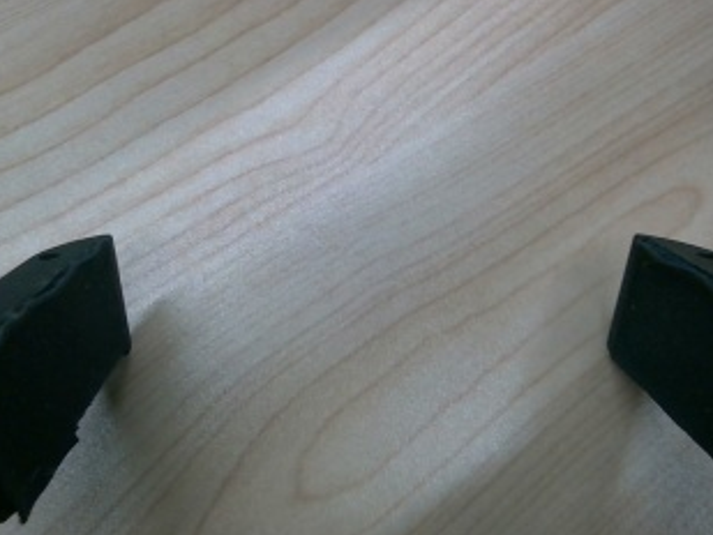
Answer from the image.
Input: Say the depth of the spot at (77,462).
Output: The estimated depth of the spot at (77,462) from the camera is 8.3 cm.
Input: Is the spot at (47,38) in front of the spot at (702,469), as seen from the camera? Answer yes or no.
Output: No.
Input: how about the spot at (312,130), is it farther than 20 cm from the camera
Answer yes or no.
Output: No.
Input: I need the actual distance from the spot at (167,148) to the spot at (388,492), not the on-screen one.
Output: The distance separating the spot at (167,148) and the spot at (388,492) is roughly 8.3 cm.
